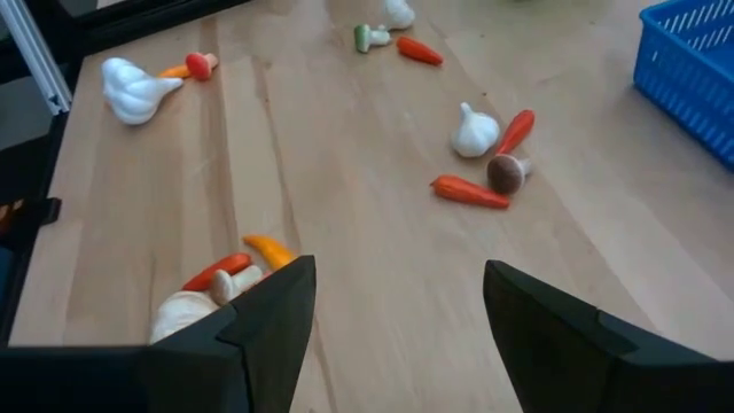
Query: A curtain drawn sideways across the camera's view hides the orange carrot at pixel (454, 188) sooner than the garlic bulb at pixel (133, 91). Was it drawn from the left or right?
Result: right
Query: If a box is put right beside the garlic bulb at pixel (133, 91) on its right-hand side in the picture, is it horizontally closer to the orange carrot at pixel (454, 188) than the garlic bulb at pixel (133, 91) is?
Result: yes
Query: Would the mushroom at pixel (508, 170) have a smaller row number than the garlic bulb at pixel (133, 91) in an image array where row 0 is the top?
Result: no
Query: Measuring sideways from the mushroom at pixel (508, 170), which edge of the frame, right or left, could a ruler reach in the shortest distance?
Result: right
